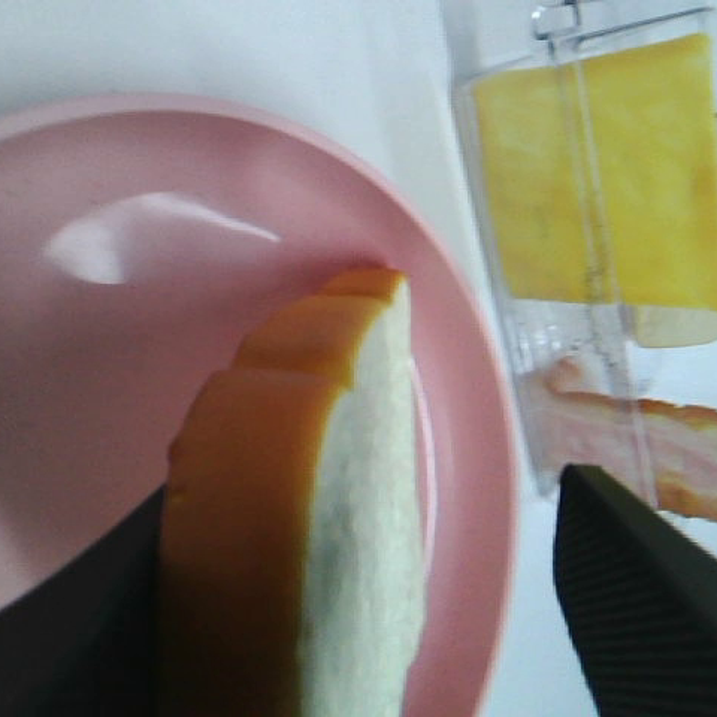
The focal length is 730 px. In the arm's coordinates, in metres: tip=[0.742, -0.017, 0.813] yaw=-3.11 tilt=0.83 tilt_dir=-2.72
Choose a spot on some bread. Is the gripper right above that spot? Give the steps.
Bread: pixel (298, 568)
Going straight down, the gripper lands at: (150, 440)
Offset right in the picture ≈ -0.032 m, after correcting for the viewing angle (in raw pixels, the point is right of the landing spot)
Offset up in the picture ≈ 0.006 m, after correcting for the viewing angle (in raw pixels, the point is below the landing spot)
Picture right, in the arm's axes = (cos(yaw), sin(yaw)) = (cos(-3.11), sin(-3.11)) = (-1.000, -0.032)
Picture up, in the arm's axes = (-sin(yaw), cos(yaw)) = (0.032, -1.000)
Move = offset right × picture right + offset up × picture up = -0.032 × (-1.000, -0.032) + 0.006 × (0.032, -1.000) = (0.032, -0.005) m
Target = tip + move = (0.742, -0.017) + (0.032, -0.005) = (0.774, -0.022) m
Length of the move = √(0.032² + (-0.005)²) = 0.032 m
Lined up (within 0.02 m)? 0.032 ≥ 0.02, so no
